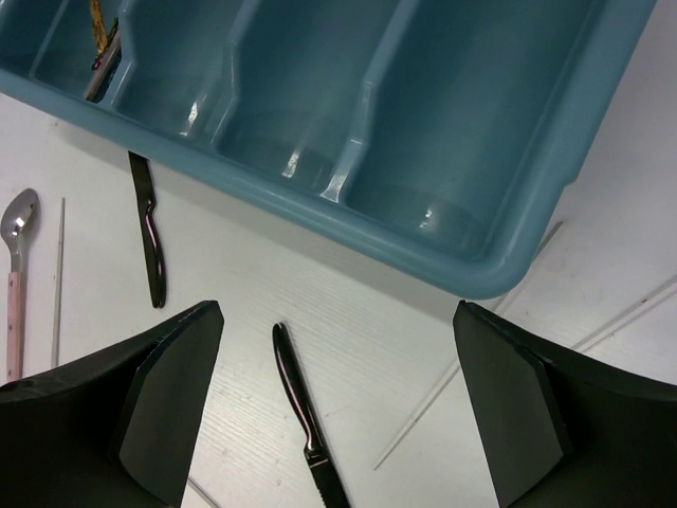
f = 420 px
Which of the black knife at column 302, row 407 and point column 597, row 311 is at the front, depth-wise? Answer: point column 597, row 311
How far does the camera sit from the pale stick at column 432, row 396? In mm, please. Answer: 312
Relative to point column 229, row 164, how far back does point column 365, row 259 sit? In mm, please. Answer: 55
